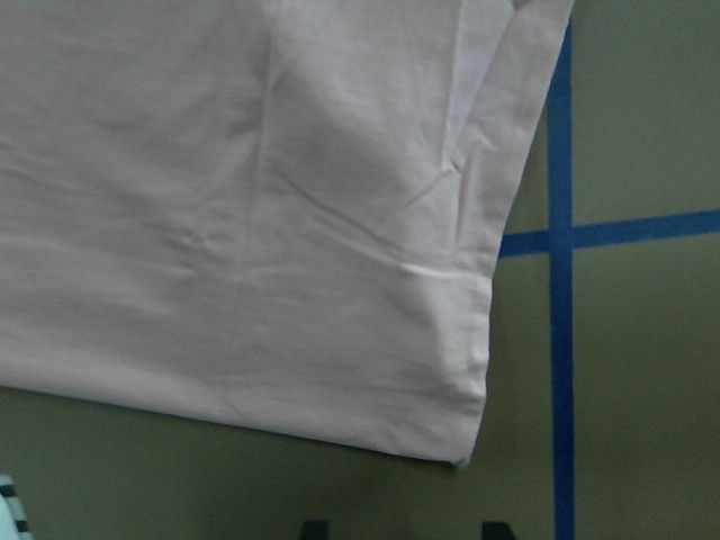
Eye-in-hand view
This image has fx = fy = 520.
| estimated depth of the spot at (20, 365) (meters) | 0.220 |
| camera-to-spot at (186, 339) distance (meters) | 0.221 |
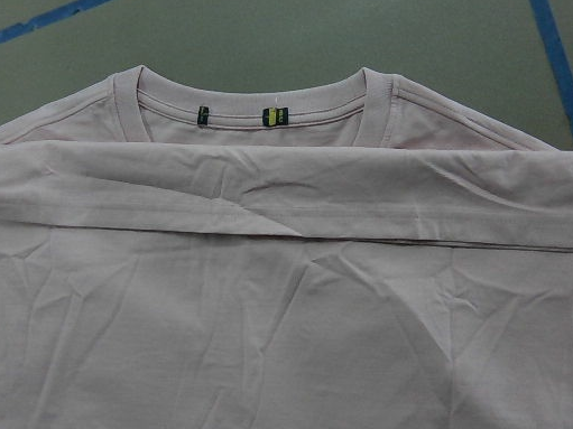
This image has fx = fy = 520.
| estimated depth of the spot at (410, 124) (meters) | 0.326 |
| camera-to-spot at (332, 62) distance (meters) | 0.336 |
